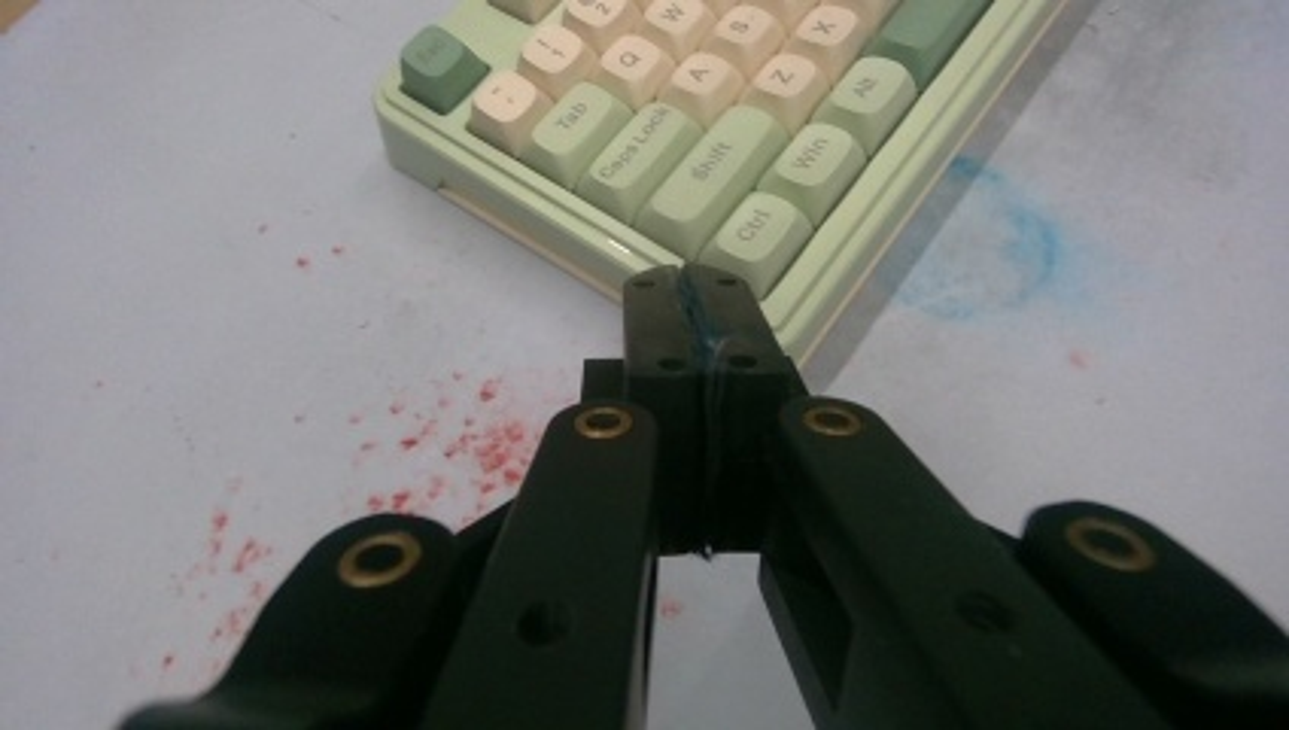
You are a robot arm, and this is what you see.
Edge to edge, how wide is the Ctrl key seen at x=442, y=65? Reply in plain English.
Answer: Around 0.020 m across.
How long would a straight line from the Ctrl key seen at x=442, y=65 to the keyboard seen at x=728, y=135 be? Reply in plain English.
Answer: My estimate is 0.080 m.
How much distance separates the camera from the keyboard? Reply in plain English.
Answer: It's roughly 0.158 m from the lens.
